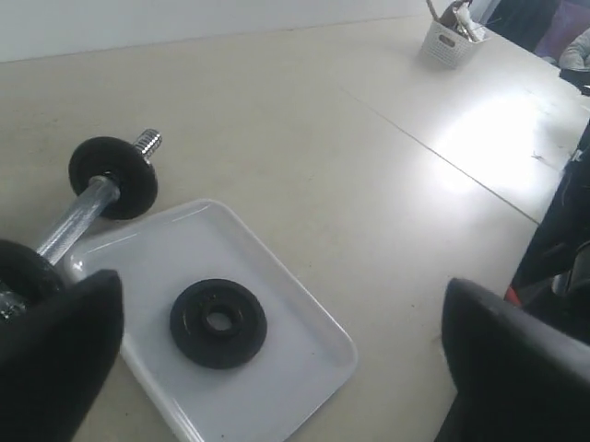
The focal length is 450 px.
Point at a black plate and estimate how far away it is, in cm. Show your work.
Position in the image: (218, 323)
Opposite edges: (184, 290), (251, 357)
Size in pixels = sqrt((251 - 184)^2 + (357 - 290)^2) = 95 px
Physical size: about 9.1 cm
Depth = focal length * physical size / size in pixels = 450 * 9.1 / 95 = 43.1 cm
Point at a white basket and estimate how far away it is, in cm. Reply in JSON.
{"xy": [453, 36], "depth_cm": 121.8}
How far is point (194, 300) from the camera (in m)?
0.435
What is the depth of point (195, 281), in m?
0.462
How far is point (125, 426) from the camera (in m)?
0.347
